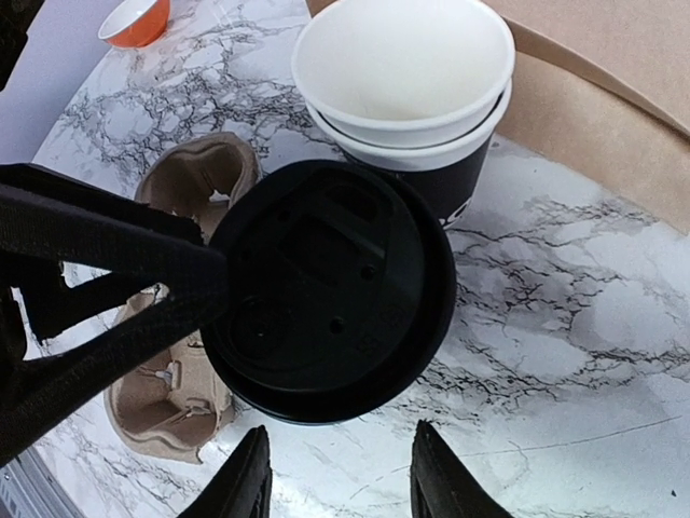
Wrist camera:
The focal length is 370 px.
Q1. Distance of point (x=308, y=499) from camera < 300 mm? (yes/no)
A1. Yes

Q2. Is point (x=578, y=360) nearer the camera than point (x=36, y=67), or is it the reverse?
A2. Point (x=578, y=360), it seems.

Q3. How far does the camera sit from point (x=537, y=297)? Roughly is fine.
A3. Its depth is about 198 mm.

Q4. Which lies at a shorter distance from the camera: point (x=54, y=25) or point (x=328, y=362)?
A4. Point (x=328, y=362) is in front.

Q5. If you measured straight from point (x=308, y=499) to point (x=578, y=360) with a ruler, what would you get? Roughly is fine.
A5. Around 180 mm, point to point.

